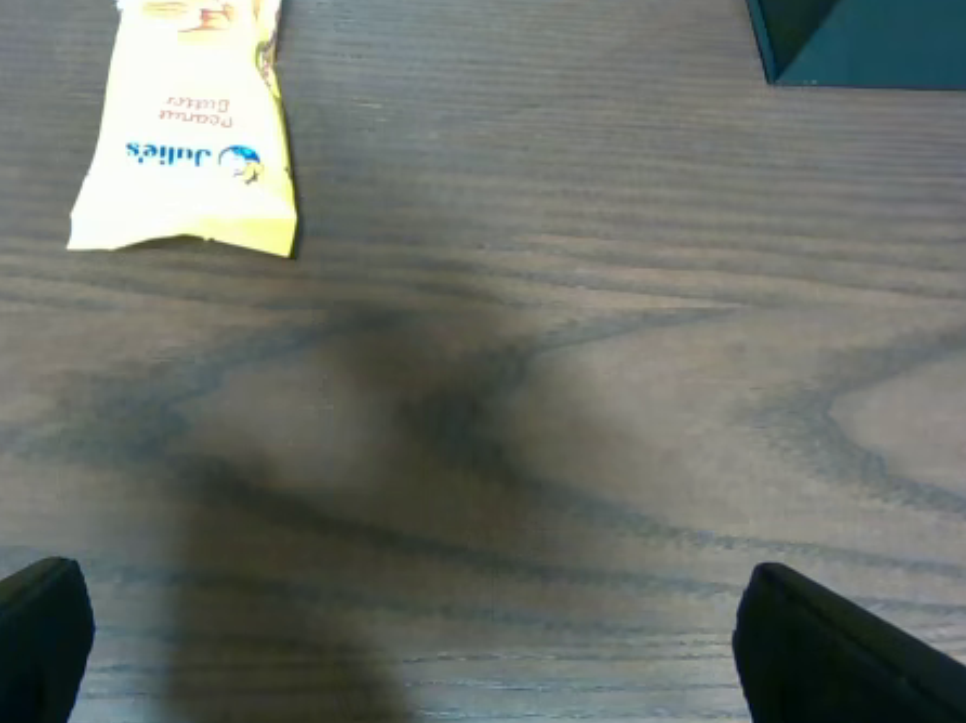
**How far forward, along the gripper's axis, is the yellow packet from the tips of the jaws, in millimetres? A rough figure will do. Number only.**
137

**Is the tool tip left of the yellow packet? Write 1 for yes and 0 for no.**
0

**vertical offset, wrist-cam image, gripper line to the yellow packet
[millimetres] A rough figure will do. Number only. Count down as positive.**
-27

